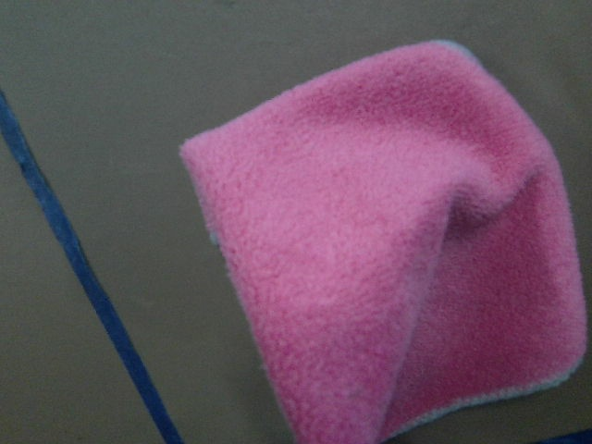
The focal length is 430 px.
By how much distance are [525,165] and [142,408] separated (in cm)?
20.8

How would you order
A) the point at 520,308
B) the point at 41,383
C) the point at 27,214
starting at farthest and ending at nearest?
1. the point at 41,383
2. the point at 27,214
3. the point at 520,308

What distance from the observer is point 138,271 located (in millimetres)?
196

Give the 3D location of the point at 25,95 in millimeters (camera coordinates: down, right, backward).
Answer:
(-52, -114, -179)

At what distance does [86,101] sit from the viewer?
0.581 ft

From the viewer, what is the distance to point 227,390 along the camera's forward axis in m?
0.21

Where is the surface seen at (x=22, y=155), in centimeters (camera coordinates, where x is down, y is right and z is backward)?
(-2.8, -12.0, -18.6)

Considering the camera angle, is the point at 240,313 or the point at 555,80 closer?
the point at 555,80

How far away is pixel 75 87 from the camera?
0.18 m

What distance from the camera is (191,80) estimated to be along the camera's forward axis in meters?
0.17

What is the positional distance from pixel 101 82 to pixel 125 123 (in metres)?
0.02

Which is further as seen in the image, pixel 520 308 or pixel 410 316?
pixel 520 308

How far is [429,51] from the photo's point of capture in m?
0.16

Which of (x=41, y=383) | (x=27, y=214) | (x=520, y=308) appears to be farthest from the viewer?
(x=41, y=383)

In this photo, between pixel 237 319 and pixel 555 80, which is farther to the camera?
pixel 237 319

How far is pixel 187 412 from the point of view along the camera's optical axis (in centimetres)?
21.4

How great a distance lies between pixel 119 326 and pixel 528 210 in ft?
0.61

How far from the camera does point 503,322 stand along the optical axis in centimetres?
17.6

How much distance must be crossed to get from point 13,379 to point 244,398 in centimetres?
12.1

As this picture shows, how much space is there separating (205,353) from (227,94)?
119 millimetres

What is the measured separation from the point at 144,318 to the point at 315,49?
142 mm

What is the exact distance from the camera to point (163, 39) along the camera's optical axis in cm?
16.8

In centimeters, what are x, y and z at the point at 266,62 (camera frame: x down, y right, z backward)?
(-6.1, -1.2, -16.6)
